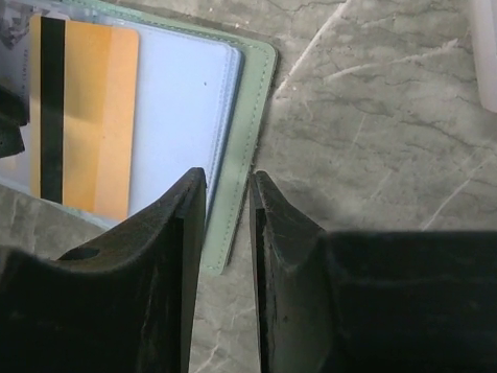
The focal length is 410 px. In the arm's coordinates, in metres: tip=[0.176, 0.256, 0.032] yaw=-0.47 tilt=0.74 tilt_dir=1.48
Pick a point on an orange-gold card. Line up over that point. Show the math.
Orange-gold card: pixel (83, 64)
Spot straight below the gripper: (253, 158)
Gap right in the image ≈ -0.073 m
Gap up in the image ≈ 0.038 m
Image right, in the arm's axes = (cos(yaw), sin(yaw)) = (cos(-0.47), sin(-0.47)) = (0.892, -0.453)
Image up, in the arm's axes = (-sin(yaw), cos(yaw)) = (0.453, 0.892)
Move = gap right · image right + gap up · image up = -0.073 · (0.892, -0.453) + 0.038 · (0.453, 0.892) = (-0.048, 0.067) m
New position = tip + move = (0.176, 0.256) + (-0.048, 0.067) = (0.128, 0.323) m
Distance to move = √((-0.048)² + 0.067²) = 0.082 m
Lined up already (within 0.02 m)? 0.082 ≥ 0.02, so no
